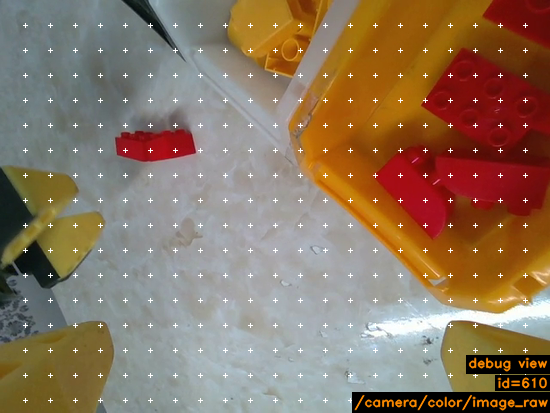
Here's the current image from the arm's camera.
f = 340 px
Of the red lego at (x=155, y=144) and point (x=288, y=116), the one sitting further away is the red lego at (x=155, y=144).
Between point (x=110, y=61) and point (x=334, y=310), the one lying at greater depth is point (x=110, y=61).
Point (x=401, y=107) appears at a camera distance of 202mm.
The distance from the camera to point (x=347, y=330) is 275mm.
